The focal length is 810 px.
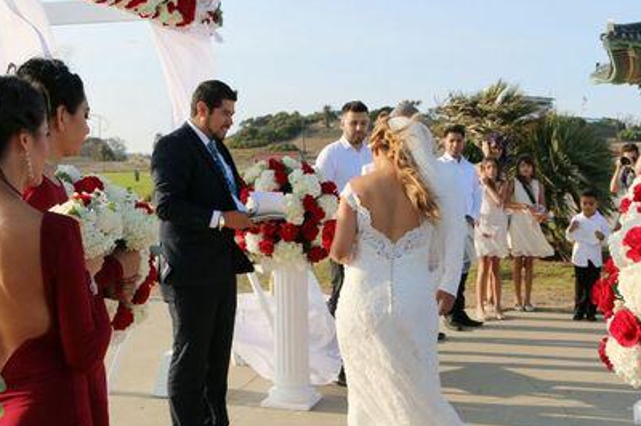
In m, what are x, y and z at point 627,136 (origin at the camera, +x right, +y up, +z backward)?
(14.34, 3.56, -37.70)

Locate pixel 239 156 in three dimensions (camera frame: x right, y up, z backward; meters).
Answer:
(-2.13, 1.50, -21.55)

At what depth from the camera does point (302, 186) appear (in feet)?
20.1

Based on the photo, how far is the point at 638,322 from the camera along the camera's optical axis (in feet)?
9.52

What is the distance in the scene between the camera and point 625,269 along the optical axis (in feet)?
9.72

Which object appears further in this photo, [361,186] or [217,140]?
[217,140]

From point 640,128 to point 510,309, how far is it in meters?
31.7

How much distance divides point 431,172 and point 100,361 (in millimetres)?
2103

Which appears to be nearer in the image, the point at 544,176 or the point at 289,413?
the point at 289,413

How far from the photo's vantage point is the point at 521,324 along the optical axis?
928 cm

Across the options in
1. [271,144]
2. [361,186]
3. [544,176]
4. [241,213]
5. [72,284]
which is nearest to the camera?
[72,284]

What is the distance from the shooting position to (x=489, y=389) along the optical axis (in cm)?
664

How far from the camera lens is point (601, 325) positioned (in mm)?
9284

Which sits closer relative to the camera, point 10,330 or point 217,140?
point 10,330

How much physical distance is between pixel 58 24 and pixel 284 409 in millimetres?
3711

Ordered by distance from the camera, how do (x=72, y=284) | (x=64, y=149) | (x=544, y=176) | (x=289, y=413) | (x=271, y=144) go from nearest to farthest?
(x=72, y=284), (x=64, y=149), (x=289, y=413), (x=544, y=176), (x=271, y=144)

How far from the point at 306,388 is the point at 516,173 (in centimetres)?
539

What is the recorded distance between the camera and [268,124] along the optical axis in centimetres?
3081

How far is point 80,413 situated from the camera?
2555 mm

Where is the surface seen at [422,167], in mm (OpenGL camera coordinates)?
(517, 231, -4117)

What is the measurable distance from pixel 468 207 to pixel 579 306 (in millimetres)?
2208

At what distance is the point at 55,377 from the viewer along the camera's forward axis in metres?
2.50

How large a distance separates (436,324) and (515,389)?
268 centimetres
